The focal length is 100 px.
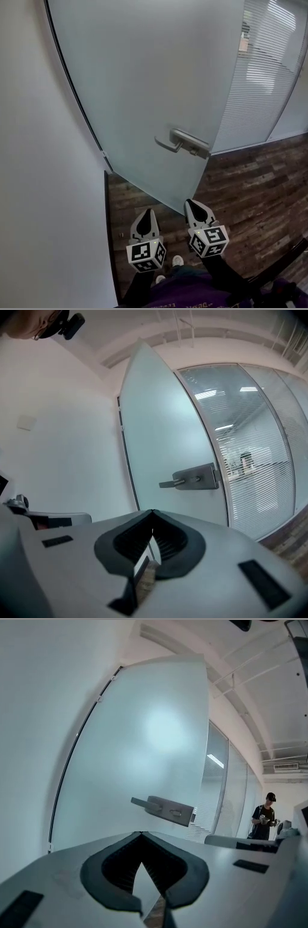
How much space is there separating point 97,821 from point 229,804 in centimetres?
195.0

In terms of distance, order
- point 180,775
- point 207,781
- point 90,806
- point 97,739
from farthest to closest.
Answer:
point 207,781
point 97,739
point 90,806
point 180,775

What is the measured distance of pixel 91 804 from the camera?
488mm

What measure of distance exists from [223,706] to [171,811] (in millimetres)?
2341

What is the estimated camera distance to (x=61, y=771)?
0.60 meters

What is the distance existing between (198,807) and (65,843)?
1368 mm

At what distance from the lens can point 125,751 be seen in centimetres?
50.7

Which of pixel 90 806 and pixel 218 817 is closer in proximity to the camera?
pixel 90 806

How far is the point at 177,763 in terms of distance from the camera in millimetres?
419

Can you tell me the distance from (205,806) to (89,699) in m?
1.69

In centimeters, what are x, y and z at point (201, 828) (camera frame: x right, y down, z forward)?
(64.7, 69.9, 124.3)

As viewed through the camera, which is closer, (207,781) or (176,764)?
(176,764)

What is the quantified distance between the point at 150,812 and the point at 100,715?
2.513 ft

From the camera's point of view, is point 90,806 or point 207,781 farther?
point 207,781

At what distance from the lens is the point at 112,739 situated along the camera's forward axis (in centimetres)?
55.7

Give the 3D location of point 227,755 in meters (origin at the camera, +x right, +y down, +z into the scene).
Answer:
(1.197, -0.302, 1.575)

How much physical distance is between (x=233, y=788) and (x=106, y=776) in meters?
2.03

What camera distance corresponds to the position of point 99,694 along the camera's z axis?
74.5 cm

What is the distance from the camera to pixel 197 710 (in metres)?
0.46

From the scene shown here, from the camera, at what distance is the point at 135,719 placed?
0.55m

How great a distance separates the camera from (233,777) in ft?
5.44

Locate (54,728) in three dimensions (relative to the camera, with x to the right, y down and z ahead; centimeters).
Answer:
(-64.1, -31.6, 48.3)

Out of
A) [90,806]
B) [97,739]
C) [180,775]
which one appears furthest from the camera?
[97,739]
